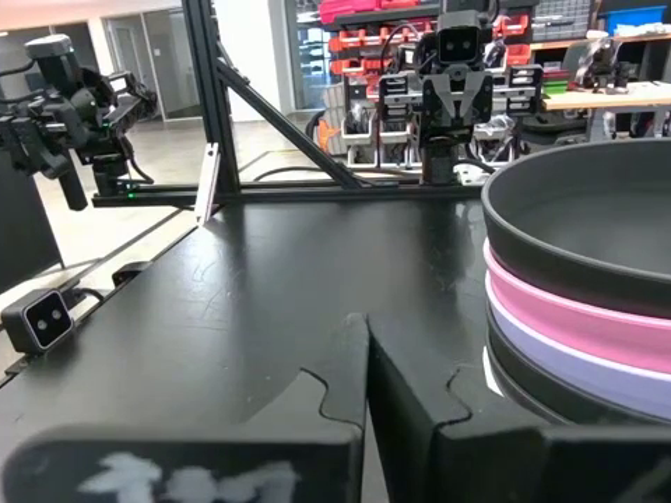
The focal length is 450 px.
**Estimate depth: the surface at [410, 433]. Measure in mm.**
70 mm

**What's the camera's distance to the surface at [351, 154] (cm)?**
238.8 cm

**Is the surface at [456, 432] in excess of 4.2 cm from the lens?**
yes

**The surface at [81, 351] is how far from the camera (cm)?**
40.2 cm

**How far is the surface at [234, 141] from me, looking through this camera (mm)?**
760 mm

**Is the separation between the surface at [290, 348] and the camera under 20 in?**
yes

